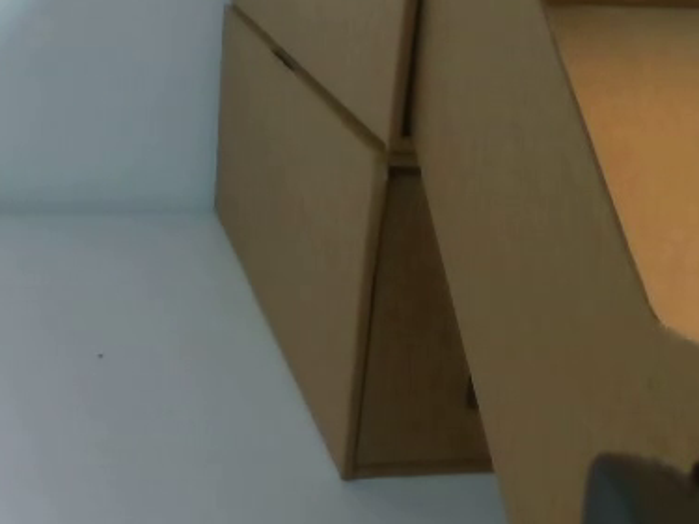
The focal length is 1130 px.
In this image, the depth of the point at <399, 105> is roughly 37.3 cm.
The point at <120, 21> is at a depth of 60.7 cm.
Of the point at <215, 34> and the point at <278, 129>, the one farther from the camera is the point at <215, 34>.
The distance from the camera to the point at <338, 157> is 42.7 cm.
